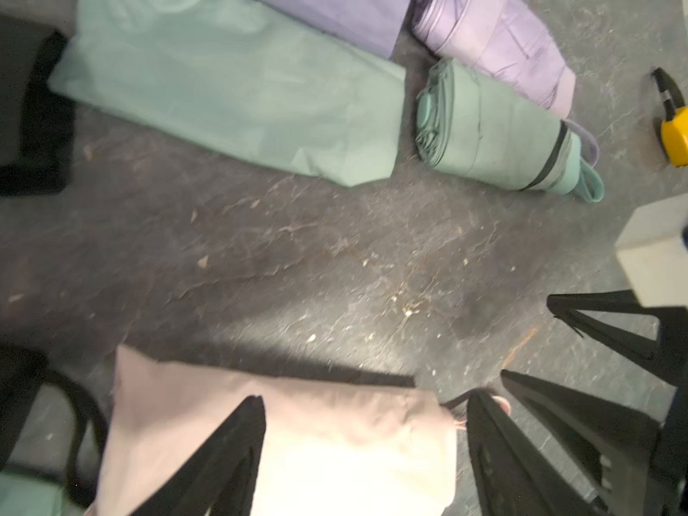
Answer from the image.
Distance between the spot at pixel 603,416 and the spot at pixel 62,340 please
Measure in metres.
0.262m.
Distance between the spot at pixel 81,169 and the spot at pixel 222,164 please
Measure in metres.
0.064m.
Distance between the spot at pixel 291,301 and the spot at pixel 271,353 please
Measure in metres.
0.031m.
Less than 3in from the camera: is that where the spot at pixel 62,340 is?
No.
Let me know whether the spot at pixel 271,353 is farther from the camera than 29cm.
No.
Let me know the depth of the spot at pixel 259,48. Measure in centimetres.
17.0cm.
